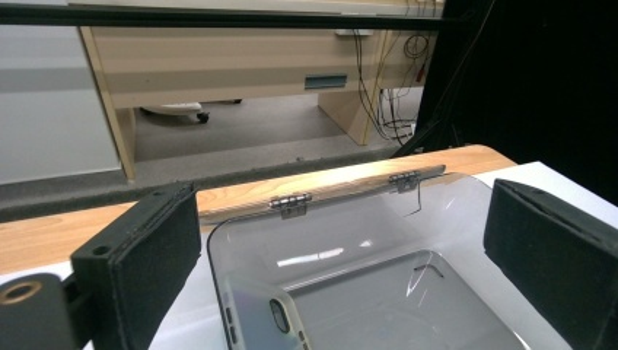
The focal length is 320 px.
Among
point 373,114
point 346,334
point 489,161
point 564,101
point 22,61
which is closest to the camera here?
point 346,334

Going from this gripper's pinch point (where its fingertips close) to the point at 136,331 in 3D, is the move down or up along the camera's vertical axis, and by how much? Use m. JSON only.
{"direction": "down", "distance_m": 0.024}

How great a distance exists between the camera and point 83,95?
3.594 ft

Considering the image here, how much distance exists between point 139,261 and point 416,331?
0.25 m

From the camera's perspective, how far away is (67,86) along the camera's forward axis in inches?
41.84

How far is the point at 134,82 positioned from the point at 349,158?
101.7 centimetres

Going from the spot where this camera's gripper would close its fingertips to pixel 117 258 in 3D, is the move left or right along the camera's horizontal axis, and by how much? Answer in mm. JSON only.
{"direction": "left", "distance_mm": 45}

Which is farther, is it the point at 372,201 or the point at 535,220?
the point at 372,201

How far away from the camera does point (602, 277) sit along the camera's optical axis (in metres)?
0.06

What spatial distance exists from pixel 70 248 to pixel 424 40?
162.0cm

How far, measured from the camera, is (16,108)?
1044 millimetres

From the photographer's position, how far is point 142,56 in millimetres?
1125

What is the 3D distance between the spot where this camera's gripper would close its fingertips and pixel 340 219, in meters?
0.14

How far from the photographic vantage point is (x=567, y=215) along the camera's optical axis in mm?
73

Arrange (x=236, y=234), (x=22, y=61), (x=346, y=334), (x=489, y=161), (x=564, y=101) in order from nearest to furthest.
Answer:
(x=236, y=234), (x=346, y=334), (x=489, y=161), (x=22, y=61), (x=564, y=101)

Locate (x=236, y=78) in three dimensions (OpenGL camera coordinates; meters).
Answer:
(-0.303, 0.402, -1.306)

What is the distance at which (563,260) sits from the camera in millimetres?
71

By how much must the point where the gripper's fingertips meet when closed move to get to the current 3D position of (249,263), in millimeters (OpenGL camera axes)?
(-56, -60, -129)

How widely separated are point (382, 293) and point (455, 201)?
109mm

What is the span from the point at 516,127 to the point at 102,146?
1.69m

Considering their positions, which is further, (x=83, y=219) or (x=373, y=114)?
(x=373, y=114)

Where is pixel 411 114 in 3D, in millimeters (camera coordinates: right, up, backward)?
(620, 371, -1929)

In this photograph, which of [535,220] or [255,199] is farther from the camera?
[255,199]

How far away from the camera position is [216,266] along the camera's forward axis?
0.617ft

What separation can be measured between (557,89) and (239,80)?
121.2 centimetres

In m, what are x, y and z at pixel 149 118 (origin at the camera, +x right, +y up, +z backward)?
(-0.926, 0.325, -1.814)

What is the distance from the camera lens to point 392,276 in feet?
0.99
